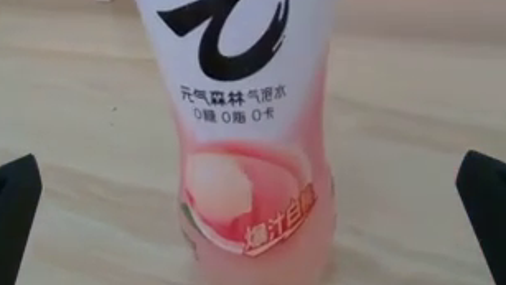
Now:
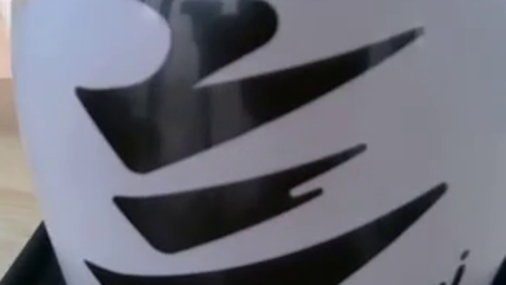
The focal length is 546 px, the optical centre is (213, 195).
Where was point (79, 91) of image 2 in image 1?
moved
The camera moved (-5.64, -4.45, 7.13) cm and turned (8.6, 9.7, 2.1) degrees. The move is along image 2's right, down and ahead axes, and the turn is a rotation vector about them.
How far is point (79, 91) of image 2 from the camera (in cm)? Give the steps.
Same point in image 1: it moved, so can't triangulate
Depth by eye ≈ 6.0 cm
